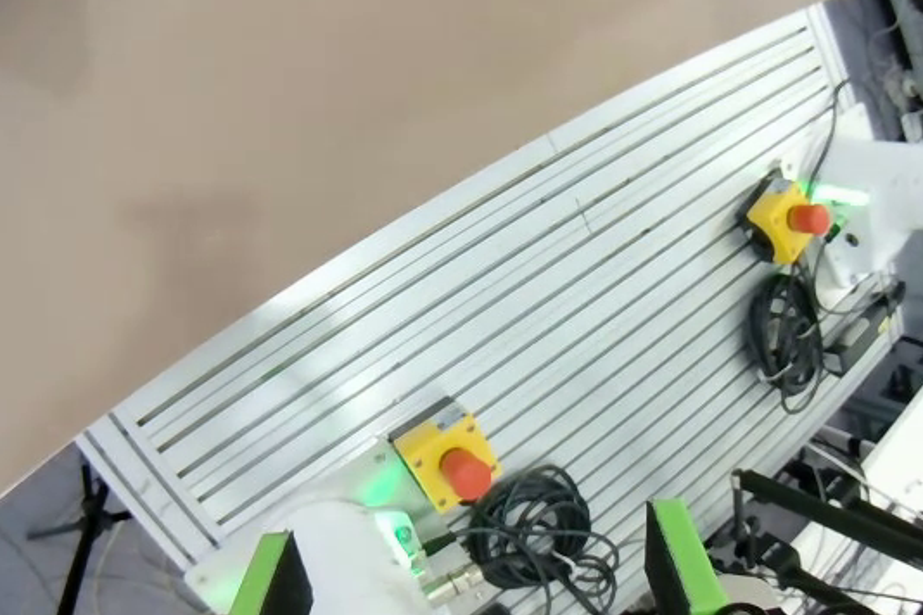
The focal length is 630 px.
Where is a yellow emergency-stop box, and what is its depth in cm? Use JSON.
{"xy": [441, 446], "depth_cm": 55.6}
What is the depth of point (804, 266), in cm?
74.9
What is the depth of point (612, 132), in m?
0.62
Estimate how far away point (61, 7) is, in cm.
29.0
